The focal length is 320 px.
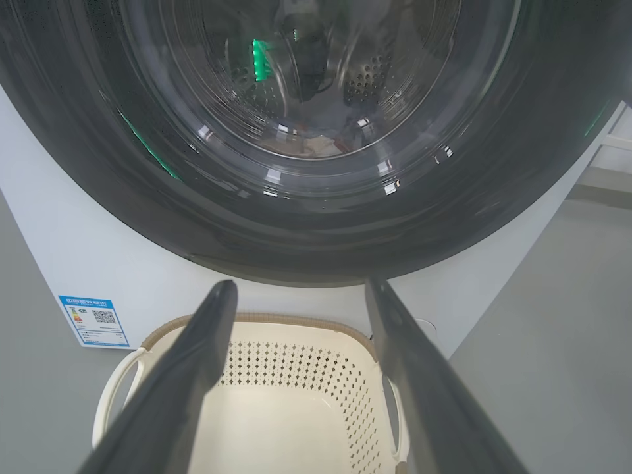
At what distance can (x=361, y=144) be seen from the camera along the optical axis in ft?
1.04

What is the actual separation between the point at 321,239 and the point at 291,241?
2.9 centimetres

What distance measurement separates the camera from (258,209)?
0.30 m

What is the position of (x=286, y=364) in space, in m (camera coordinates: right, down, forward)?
(-0.041, 0.178, 0.450)

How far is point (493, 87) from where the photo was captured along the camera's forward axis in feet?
0.84

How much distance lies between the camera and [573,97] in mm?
239

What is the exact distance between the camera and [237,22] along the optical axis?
0.26 metres

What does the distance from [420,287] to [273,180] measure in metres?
0.23

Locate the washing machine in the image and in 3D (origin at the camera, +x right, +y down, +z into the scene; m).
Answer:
[86, 263], at (-0.260, 0.030, 0.354)

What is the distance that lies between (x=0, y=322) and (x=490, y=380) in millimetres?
779

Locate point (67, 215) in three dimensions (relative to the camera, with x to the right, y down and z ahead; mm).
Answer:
(-251, -21, 313)

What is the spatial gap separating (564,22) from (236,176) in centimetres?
28.1

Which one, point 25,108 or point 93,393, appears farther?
point 93,393

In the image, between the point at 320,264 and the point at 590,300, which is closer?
the point at 320,264

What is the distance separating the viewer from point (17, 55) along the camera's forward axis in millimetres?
196

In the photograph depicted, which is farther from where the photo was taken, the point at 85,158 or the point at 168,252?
the point at 168,252

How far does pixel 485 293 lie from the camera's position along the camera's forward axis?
426 mm

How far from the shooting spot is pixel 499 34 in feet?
0.78
